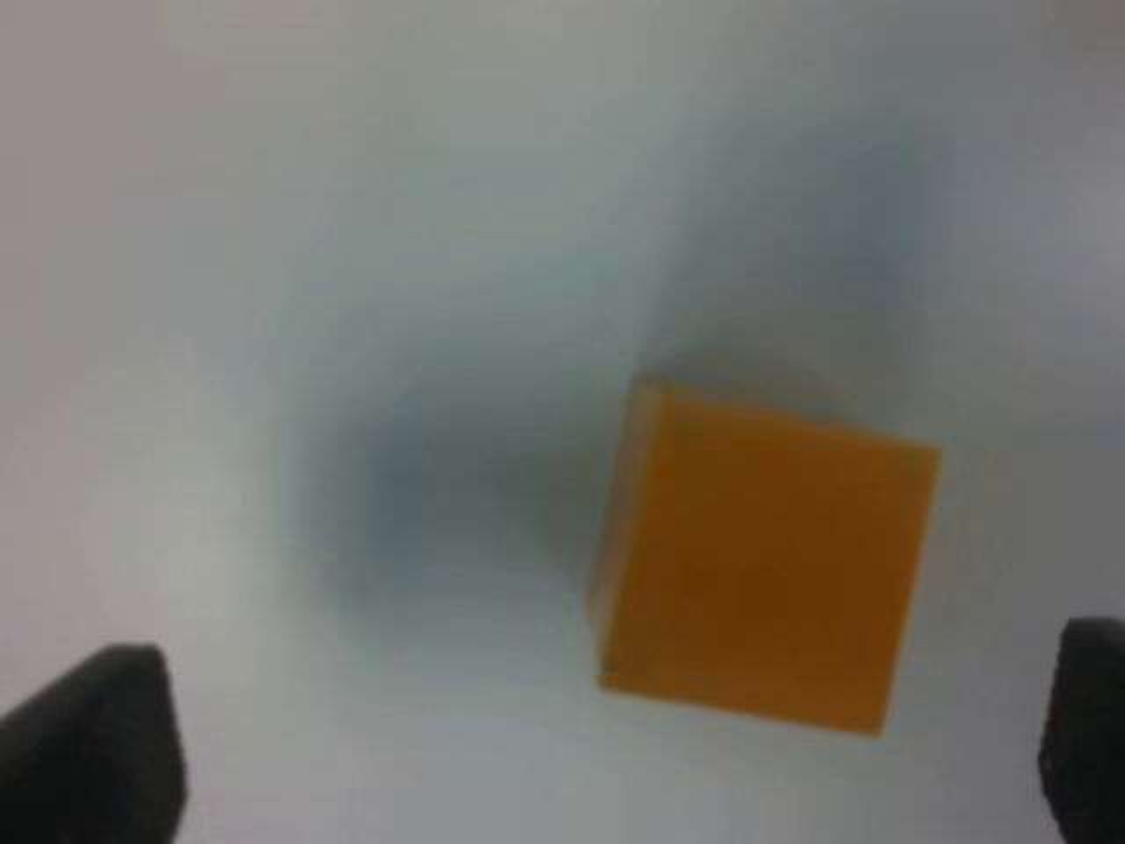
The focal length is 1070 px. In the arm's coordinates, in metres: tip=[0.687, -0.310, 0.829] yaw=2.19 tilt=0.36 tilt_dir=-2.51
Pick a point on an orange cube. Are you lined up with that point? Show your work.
Orange cube: pixel (767, 565)
Going straight down, the gripper lands at: (568, 577)
Offset right in the picture ~ 0.025 m
Offset up in the picture ~ 0.009 m
Picture right, in the arm's axes = (cos(yaw), sin(yaw)) = (cos(2.19), sin(2.19)) = (-0.580, 0.814)
Picture up, in the arm's axes = (-sin(yaw), cos(yaw)) = (-0.814, -0.580)
Move = offset right * picture right + offset up * picture up = 0.025 * (-0.580, 0.814) + 0.009 * (-0.814, -0.580) = (-0.022, 0.015) m
New position = tip + move = (0.687, -0.310) + (-0.022, 0.015) = (0.665, -0.295) m
Distance to move = sqrt((-0.022)**2 + 0.015**2) = 0.027 m
Lined up (within 0.02 m)? 0.027 >= 0.02, so no
